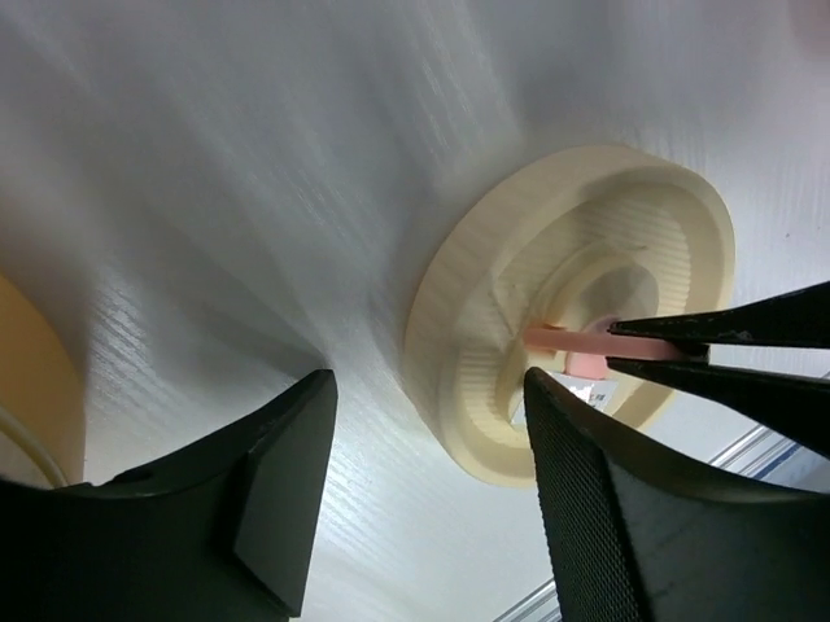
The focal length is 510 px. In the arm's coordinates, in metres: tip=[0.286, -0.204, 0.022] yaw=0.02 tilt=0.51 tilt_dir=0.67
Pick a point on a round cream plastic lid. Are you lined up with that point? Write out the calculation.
Round cream plastic lid: pixel (594, 233)
Going straight down, the gripper lands at: (424, 376)
Gap right in the picture ≈ 0.052 m
Gap up in the picture ≈ 0.037 m
Picture right, in the arm's axes = (cos(yaw), sin(yaw)) = (cos(0.02), sin(0.02)) = (1.000, 0.020)
Picture up, in the arm's axes = (-sin(yaw), cos(yaw)) = (-0.020, 1.000)
Move = gap right · picture right + gap up · picture up = 0.052 · (1.000, 0.020) + 0.037 · (-0.020, 1.000) = (0.051, 0.038) m
Goal = tip + move = (0.286, -0.204) + (0.051, 0.038) = (0.337, -0.166) m
Length of the move = √(0.051² + 0.038²) = 0.064 m
Lined up (within 0.02 m)? 0.064 ≥ 0.02, so no
